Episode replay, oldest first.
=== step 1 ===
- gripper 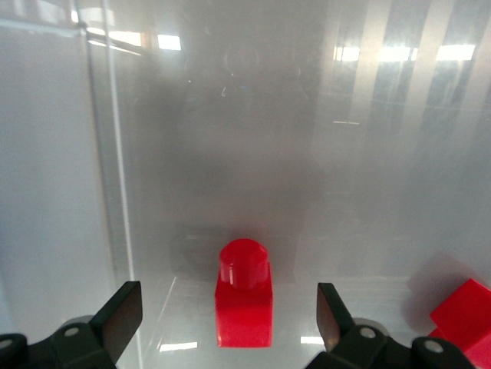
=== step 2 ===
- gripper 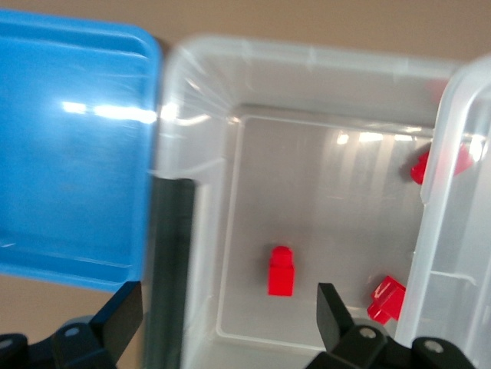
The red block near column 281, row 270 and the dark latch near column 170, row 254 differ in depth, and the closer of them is the dark latch.
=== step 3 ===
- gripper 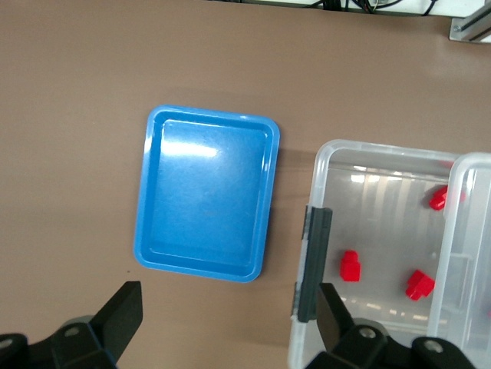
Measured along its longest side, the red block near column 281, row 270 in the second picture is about 0.06 meters.
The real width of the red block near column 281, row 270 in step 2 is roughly 0.03 meters.
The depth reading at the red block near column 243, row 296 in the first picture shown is 0.16 meters.
